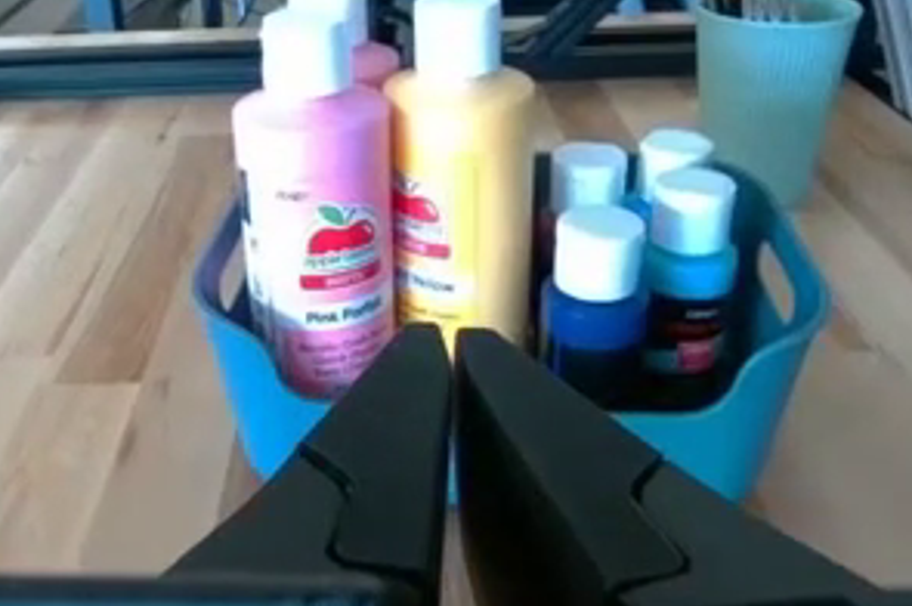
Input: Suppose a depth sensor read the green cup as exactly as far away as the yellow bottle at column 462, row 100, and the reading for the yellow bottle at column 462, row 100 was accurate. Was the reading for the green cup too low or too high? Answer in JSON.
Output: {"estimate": "too low"}
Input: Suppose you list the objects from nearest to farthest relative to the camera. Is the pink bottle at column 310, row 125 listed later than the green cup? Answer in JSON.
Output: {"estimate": "no"}
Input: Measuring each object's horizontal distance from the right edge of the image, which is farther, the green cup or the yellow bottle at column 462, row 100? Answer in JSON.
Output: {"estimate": "the yellow bottle"}
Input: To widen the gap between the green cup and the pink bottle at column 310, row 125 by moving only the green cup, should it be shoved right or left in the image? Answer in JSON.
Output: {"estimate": "right"}
